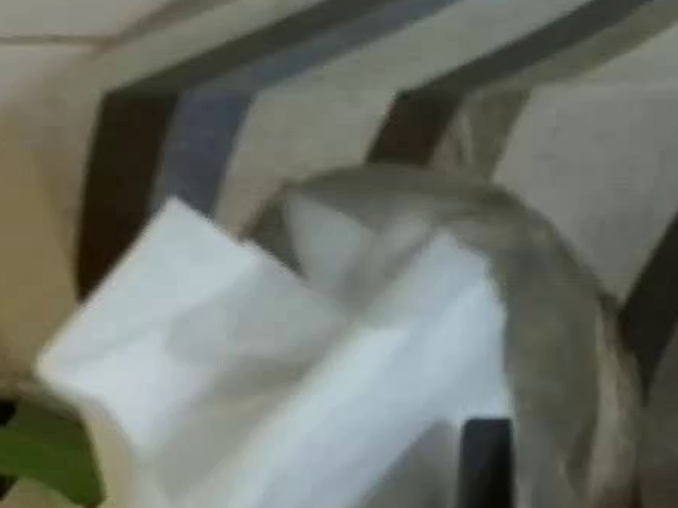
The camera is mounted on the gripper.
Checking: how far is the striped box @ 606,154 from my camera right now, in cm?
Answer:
14.9 centimeters
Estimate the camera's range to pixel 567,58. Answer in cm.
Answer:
15.9 centimeters
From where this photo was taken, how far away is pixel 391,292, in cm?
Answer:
16.3 centimeters
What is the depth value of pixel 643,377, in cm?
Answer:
16.3 centimeters
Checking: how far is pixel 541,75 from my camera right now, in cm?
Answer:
15.4 centimeters
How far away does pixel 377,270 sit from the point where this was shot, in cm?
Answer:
16.6 centimeters
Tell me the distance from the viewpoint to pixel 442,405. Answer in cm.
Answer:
16.8 centimeters
